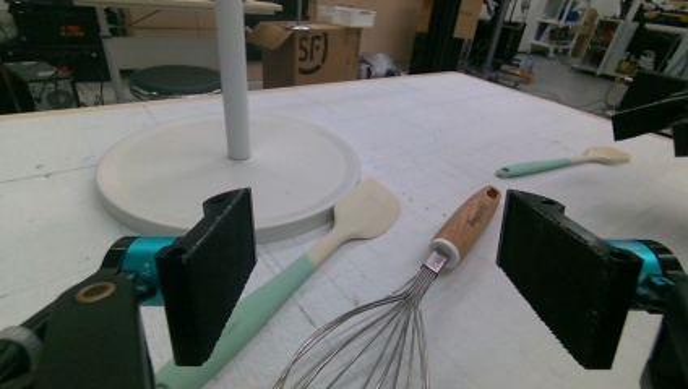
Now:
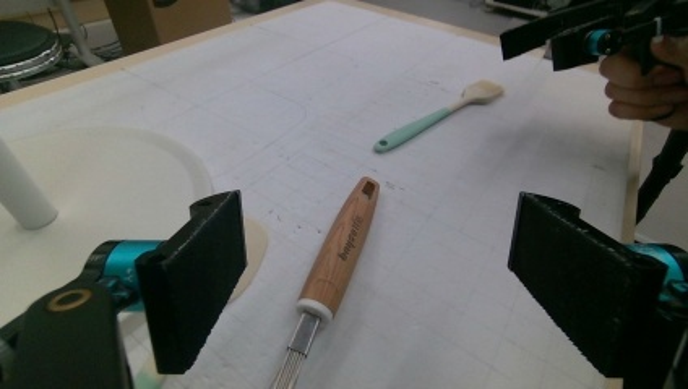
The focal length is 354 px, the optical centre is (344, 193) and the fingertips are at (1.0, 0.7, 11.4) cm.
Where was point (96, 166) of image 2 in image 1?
[278, 136]
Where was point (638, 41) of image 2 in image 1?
out of view
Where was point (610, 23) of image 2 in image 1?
out of view
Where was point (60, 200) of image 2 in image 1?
[254, 147]
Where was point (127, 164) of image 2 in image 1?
[299, 140]
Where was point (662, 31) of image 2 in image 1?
out of view
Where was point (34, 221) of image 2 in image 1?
[238, 154]
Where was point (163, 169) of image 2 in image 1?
[325, 149]
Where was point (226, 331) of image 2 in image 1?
[364, 256]
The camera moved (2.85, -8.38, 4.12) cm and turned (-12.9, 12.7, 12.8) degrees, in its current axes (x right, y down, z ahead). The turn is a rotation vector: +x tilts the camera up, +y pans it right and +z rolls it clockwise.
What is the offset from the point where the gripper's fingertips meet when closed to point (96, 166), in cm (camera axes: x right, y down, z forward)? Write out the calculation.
Match in image 1: (278, 136)
Lens distortion: small
With the camera's turn undone = (278, 136) rotated by (12.9, -12.7, -12.8) degrees = (162, 71)
Parallax in y = 71 - 166 = -95 px
Pixels from centre = 71 - 193 = -122 px
Depth = (focal length × move down - pixels from centre × move ahead) / parallax = (354 × (-8.38) - (-122) × 4.12) / (-95) = (-2966.52 - (-502.64)) / (-95) = -2463.88 / (-95) = 25.9 cm
Right of the camera ≈ -18.3 cm
Down from the camera ≈ -2.1 cm
Offset = (right, down, depth) - fingertips = (-18.3, -2.1, 25.9) - (1.0, 0.7, 11.4) = (-19.3, -2.8, 14.5) cm
Between the fingers? no
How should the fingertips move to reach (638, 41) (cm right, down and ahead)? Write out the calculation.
Match in image 1: out of view, so can't triangulate
Depth by eye ≈ 24.2 cm
Right of the camera ≈ 20.4 cm
Down from the camera ≈ -10.6 cm
Offset = (right, down, depth) - fingertips = (20.4, -10.6, 24.2) - (1.0, 0.7, 11.4) = (19.4, -11.3, 12.8) cm
Between the fingers? no
